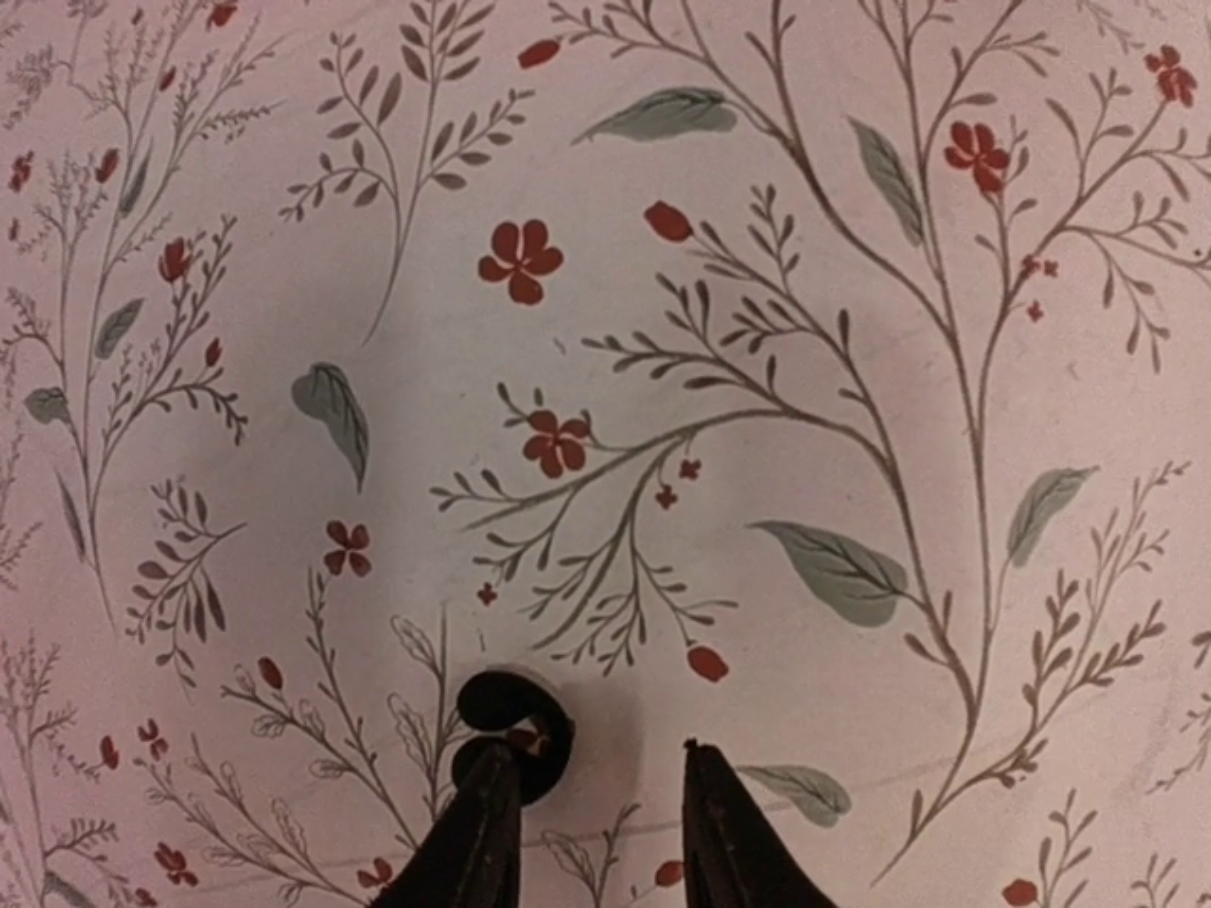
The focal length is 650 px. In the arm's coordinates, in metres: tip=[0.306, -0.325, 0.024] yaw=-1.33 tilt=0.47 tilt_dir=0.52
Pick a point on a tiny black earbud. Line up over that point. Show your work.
Tiny black earbud: at (498, 700)
Spot straight below the gripper: (619, 715)
Error right in the picture ≈ -0.023 m
Error up in the picture ≈ 0.002 m
Picture right, in the arm's axes = (cos(yaw), sin(yaw)) = (cos(-1.33), sin(-1.33)) = (0.238, -0.971)
Picture up, in the arm's axes = (-sin(yaw), cos(yaw)) = (0.971, 0.238)
Move = error right × picture right + error up × picture up = -0.023 × (0.238, -0.971) + 0.002 × (0.971, 0.238) = (-0.004, 0.023) m
Goal = tip + move = (0.306, -0.325) + (-0.004, 0.023) = (0.302, -0.302) m
Distance to move = √((-0.004)² + 0.023²) = 0.023 m
Lined up to begin with (within 0.02 m)? 0.023 ≥ 0.02, so no
